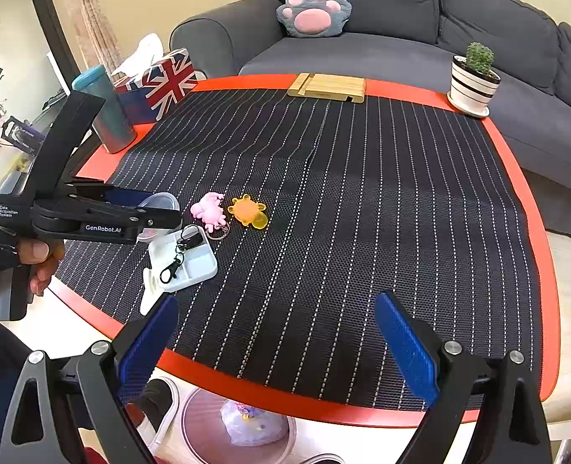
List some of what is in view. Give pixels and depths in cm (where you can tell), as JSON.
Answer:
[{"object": "white plastic bag", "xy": [254, 422], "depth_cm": 48.1}, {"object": "pink bin", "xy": [199, 434], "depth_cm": 37.1}, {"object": "teal tumbler", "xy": [105, 108]}, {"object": "white tray", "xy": [199, 266], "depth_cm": 21.4}, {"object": "key fob", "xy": [190, 241], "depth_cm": 21.8}, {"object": "cup", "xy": [160, 204]}]

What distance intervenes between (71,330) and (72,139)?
96.1cm

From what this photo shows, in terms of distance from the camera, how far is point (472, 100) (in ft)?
1.007

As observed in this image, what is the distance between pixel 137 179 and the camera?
31.3 cm

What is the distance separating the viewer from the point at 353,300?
0.197m

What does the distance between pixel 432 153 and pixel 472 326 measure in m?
0.219

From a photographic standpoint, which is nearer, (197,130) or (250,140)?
(250,140)

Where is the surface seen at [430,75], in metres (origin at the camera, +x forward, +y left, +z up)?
(0.511, -0.394, 0.411)

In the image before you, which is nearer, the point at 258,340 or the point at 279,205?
the point at 258,340

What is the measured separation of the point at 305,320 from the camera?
19.2cm

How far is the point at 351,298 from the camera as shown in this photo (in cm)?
19.8

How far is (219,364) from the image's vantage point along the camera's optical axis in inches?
6.91

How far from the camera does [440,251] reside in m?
0.210

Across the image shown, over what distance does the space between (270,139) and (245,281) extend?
19.8 centimetres

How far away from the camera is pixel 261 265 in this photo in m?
0.223

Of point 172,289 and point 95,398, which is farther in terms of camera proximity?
point 172,289

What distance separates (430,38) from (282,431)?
4.651ft

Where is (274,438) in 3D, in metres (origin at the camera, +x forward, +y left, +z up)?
(0.450, 0.018, -0.474)
